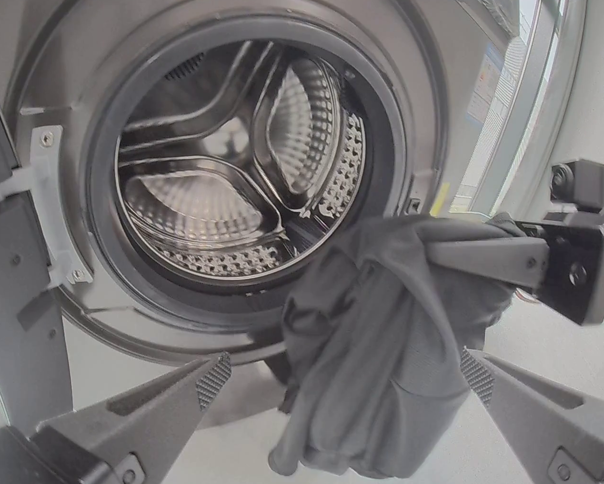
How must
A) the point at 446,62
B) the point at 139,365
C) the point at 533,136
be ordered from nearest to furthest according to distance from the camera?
the point at 446,62 → the point at 139,365 → the point at 533,136

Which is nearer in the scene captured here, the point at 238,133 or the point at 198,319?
the point at 198,319

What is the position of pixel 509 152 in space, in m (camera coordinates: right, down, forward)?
(1.496, -0.650, 1.349)

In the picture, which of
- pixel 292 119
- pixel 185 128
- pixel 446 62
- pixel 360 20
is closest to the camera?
pixel 360 20

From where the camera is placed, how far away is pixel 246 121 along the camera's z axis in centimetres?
42.1

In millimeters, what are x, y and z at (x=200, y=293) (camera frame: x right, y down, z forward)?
(-127, 64, 300)

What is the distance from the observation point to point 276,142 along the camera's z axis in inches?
19.07

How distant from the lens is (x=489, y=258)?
4.51 inches

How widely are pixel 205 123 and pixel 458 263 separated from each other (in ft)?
1.427

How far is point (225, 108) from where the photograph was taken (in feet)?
1.291

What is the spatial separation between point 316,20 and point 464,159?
0.926ft

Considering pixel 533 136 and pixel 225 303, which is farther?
pixel 533 136

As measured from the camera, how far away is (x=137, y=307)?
0.726 feet

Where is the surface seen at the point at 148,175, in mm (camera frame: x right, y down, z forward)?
(-288, -119, 422)

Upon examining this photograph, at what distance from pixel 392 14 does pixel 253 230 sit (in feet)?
1.584

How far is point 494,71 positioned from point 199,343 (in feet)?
1.719

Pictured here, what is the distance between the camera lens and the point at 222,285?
0.328m

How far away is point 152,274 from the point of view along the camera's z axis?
240 mm

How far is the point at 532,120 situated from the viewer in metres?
1.220

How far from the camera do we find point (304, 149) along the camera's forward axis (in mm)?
535

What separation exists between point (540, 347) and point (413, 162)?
3.423 feet

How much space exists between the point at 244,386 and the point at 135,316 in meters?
0.217

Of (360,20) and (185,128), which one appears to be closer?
(360,20)
